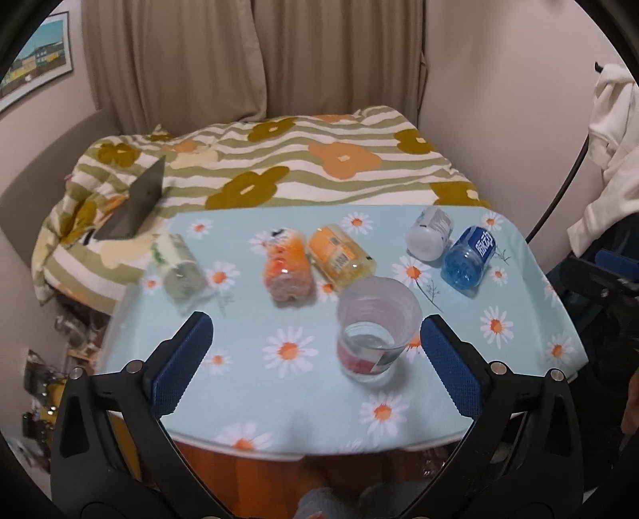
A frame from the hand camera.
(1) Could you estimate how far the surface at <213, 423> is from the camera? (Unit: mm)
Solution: roughly 201 mm
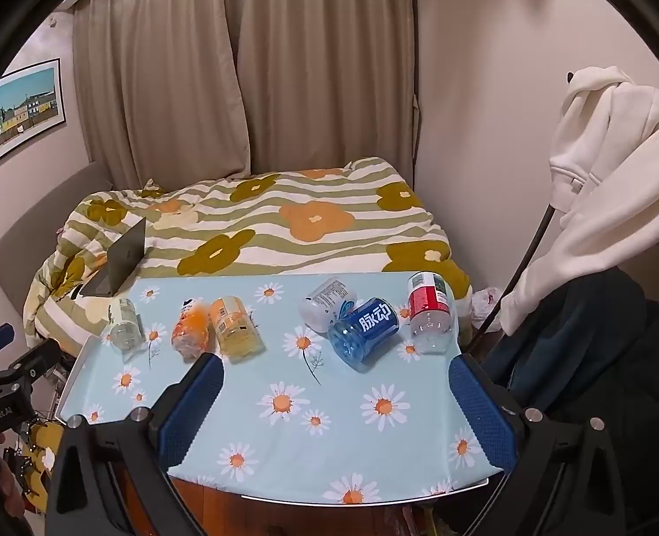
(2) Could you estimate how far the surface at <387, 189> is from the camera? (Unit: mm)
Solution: roughly 1180 mm
